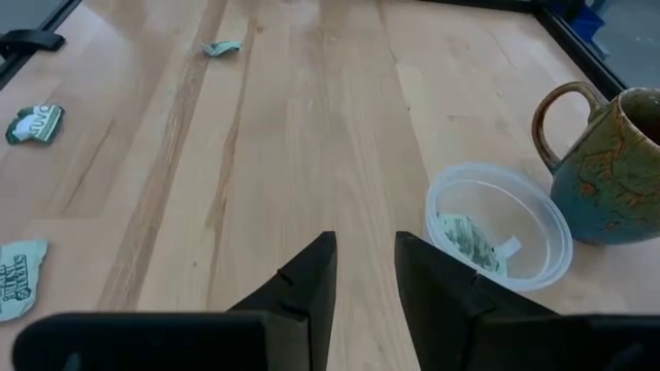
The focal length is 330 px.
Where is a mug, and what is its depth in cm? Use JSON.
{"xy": [605, 174], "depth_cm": 24.0}
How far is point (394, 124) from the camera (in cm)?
36.6
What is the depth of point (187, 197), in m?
0.28
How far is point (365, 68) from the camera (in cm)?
42.8
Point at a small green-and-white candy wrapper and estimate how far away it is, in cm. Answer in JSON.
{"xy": [35, 125], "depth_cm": 29.3}
